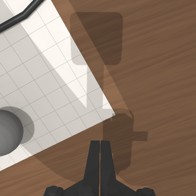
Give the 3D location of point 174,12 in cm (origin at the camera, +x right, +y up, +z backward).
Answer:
(6.5, 7.2, -18.1)

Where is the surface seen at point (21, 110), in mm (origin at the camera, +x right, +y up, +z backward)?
(-76, -12, -211)

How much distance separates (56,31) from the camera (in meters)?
0.185

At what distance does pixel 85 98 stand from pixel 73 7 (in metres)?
0.083

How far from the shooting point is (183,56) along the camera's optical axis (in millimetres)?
195

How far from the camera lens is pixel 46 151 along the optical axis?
0.229 meters

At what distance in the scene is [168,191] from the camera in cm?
25.2

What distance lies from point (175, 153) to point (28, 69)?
176 millimetres

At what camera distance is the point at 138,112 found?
8.44 inches

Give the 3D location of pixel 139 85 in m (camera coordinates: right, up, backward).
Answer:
(0.040, 0.012, -0.204)

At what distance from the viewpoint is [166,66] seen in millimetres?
198

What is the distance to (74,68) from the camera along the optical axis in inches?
7.75

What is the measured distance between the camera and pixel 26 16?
0.175m

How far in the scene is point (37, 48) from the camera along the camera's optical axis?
0.622 ft
